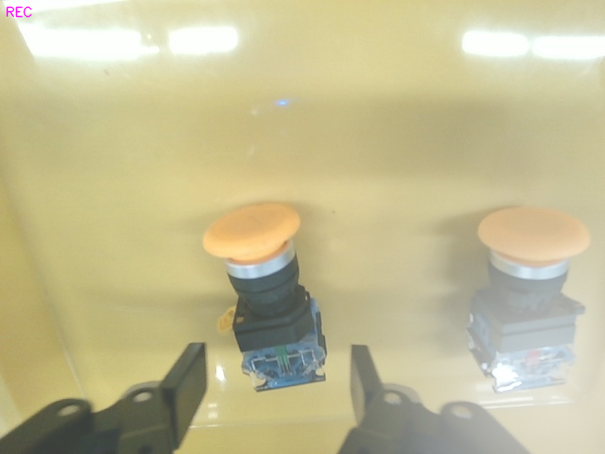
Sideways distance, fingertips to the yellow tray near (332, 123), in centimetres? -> 2.2 to the right
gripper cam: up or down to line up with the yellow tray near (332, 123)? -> up
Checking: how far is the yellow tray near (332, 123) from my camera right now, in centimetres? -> 15.1
